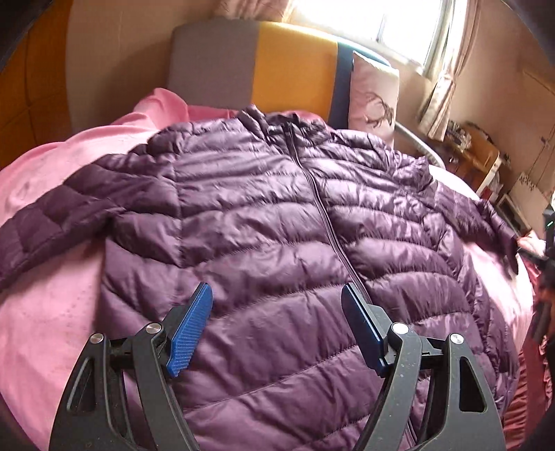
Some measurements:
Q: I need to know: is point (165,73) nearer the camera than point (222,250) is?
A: no
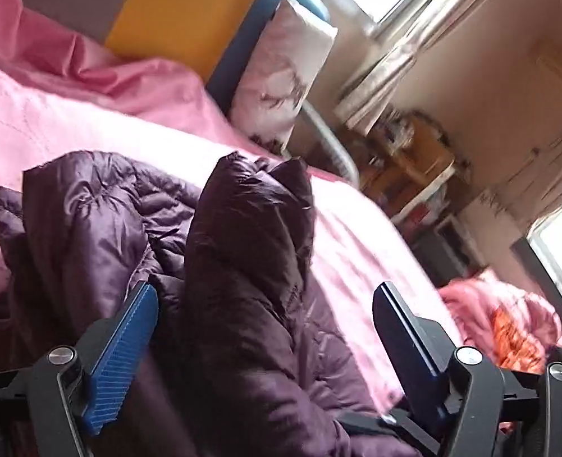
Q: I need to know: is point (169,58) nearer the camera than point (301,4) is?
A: yes
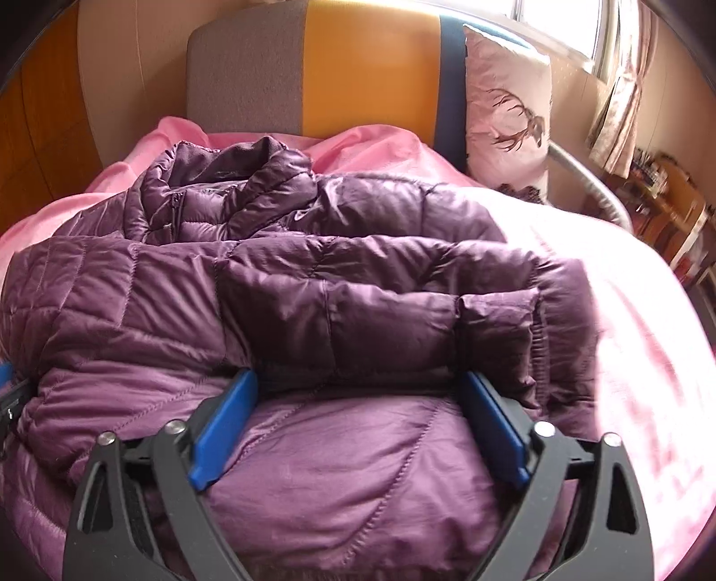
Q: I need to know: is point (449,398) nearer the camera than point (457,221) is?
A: yes
